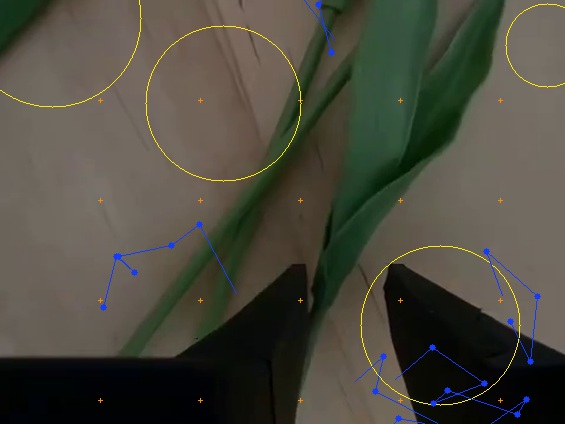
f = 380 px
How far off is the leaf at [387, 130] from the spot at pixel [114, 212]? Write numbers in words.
eighty millimetres
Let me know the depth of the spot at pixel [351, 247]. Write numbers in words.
ninety-nine millimetres
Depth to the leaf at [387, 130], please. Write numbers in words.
ninety-three millimetres
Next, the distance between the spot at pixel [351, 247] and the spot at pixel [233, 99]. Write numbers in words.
fifty-four millimetres
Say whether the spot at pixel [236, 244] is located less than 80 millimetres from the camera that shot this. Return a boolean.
false
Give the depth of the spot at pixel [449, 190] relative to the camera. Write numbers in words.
one hundred eleven millimetres
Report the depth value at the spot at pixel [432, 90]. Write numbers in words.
one hundred millimetres
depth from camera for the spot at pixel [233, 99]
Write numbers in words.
one hundred twelve millimetres
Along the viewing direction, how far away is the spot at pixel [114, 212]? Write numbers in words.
one hundred fourteen millimetres
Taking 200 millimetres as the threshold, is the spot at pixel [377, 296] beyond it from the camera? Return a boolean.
false
